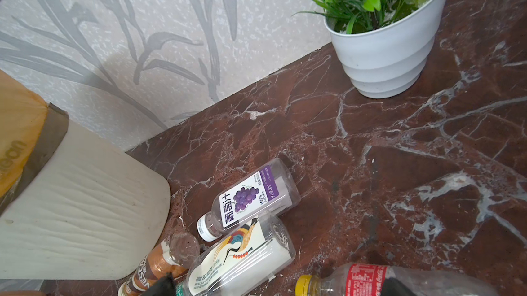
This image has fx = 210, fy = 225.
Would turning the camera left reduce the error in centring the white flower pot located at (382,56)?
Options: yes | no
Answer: no
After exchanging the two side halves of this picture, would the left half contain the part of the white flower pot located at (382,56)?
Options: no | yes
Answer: yes
